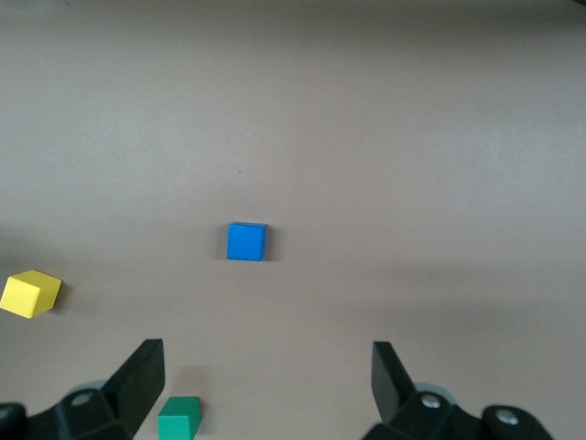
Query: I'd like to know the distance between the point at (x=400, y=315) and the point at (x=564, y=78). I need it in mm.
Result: 434 millimetres
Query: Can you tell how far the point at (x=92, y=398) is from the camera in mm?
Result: 107 millimetres
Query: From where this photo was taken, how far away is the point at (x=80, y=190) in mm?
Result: 547 millimetres
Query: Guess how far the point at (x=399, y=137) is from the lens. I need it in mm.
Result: 535 millimetres
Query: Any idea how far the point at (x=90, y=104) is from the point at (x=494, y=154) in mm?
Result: 621 millimetres
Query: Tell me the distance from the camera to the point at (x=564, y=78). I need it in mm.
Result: 525 millimetres
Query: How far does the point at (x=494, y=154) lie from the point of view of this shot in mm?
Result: 535 millimetres
